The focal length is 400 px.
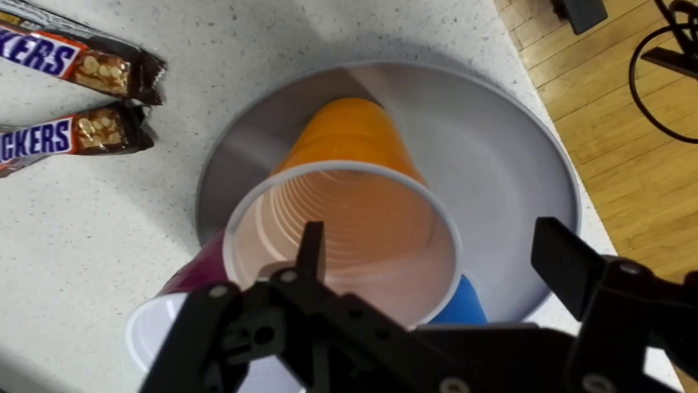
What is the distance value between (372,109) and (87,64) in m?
0.157

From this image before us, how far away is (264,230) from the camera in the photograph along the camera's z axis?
19.4 cm

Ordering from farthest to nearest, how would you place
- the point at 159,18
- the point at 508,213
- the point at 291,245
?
the point at 508,213 → the point at 159,18 → the point at 291,245

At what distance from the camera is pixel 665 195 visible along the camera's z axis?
1237 mm

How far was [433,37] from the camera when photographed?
223 millimetres

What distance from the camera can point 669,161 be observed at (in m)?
1.173

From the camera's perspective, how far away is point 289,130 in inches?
10.05

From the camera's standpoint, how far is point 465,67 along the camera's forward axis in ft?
0.757

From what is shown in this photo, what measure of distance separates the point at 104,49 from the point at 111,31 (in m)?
0.021

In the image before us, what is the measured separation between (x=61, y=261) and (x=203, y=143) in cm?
18.8

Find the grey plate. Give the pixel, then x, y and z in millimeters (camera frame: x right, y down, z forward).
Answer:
(489,162), at (90, -22, 259)

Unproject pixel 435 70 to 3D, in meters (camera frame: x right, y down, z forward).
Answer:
(0.047, -0.069, 0.218)

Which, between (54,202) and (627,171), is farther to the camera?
(627,171)

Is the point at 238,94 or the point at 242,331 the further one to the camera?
the point at 238,94

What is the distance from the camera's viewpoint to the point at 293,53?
234mm

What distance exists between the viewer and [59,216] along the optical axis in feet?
1.045

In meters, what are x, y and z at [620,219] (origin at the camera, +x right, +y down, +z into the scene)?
(0.879, 0.074, 1.301)

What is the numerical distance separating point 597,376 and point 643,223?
153.0 centimetres

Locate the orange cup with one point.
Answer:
(350, 135)
